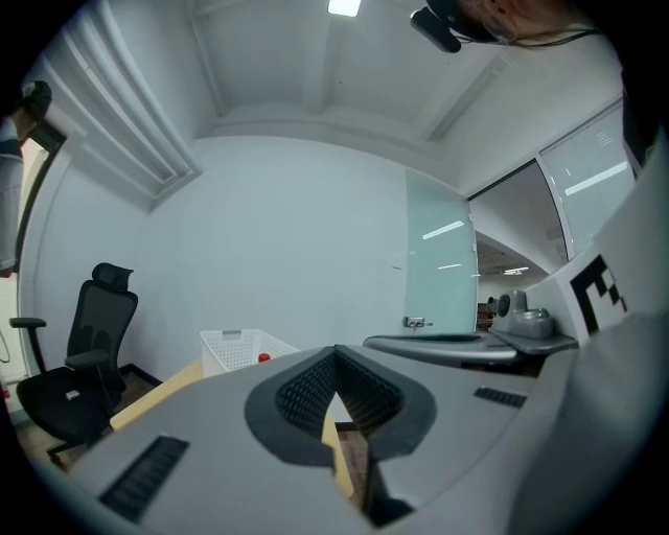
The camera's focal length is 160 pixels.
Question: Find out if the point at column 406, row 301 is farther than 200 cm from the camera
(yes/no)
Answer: no

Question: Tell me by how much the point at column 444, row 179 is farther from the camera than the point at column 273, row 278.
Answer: 63 cm

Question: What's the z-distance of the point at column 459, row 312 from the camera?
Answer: 123 cm

